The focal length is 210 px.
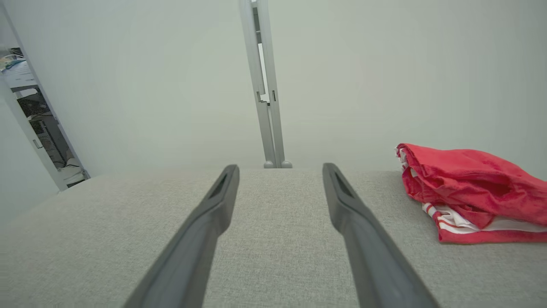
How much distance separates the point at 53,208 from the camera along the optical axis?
0.460 m

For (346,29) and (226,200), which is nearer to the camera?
(226,200)

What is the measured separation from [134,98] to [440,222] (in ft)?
3.292

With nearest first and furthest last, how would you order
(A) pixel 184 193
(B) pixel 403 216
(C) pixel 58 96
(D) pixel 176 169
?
(B) pixel 403 216, (A) pixel 184 193, (D) pixel 176 169, (C) pixel 58 96

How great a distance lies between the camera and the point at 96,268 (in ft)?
0.918

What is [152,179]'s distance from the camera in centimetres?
51.4

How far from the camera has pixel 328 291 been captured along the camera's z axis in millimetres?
216

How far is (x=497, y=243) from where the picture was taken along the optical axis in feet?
0.776

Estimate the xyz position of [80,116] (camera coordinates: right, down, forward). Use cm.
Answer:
(-88.0, -16.5, 93.9)

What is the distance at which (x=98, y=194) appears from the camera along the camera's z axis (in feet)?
1.578

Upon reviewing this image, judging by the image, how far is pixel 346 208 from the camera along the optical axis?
80 mm

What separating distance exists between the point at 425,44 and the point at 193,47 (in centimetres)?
70.0

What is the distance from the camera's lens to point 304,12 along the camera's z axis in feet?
1.943

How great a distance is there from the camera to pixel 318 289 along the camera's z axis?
0.219 meters

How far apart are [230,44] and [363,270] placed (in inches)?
29.04

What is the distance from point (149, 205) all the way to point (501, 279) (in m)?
0.514

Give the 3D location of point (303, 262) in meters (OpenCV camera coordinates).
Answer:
(0.036, 0.130, 0.250)

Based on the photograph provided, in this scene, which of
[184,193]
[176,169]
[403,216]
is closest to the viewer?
[403,216]

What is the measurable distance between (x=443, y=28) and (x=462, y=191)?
52.5 cm

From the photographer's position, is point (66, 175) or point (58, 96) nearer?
point (58, 96)

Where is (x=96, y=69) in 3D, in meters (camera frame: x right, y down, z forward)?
(-0.701, -0.333, 0.812)

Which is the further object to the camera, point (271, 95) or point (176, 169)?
point (271, 95)

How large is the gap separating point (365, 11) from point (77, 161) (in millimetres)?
1446
